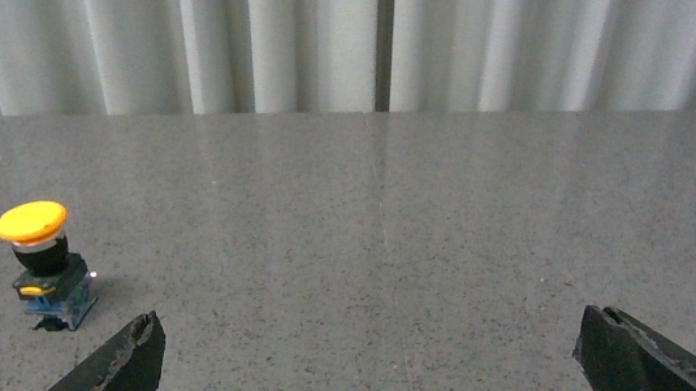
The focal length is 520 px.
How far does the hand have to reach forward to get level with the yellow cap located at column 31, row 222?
The remaining forward travel before the fingers are even with the yellow cap located at column 31, row 222 is 18.4 cm.
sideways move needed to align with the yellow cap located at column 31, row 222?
Lining my fingers up with the yellow cap located at column 31, row 222 takes a sideways move of 17.6 cm left.
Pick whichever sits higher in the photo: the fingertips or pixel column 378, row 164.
Pixel column 378, row 164 is higher in the photo.
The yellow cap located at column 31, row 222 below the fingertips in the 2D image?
No.
